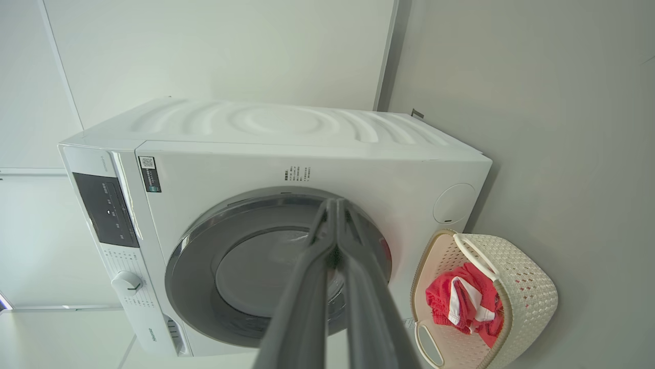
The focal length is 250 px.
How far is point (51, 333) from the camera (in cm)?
110.2
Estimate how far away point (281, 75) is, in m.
0.890
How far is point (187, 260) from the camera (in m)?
0.442
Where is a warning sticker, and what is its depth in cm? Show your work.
Location: (299, 173)
Opposite edges: (284, 173), (310, 173)
Span in pixels = 310 - 284 = 26 px
Actual span ≈ 4.5 cm
Distance = focal length * actual span / span in pixels = 250 * 4.5 / 26 = 43.3 cm
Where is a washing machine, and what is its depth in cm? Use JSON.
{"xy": [205, 177], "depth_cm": 41.2}
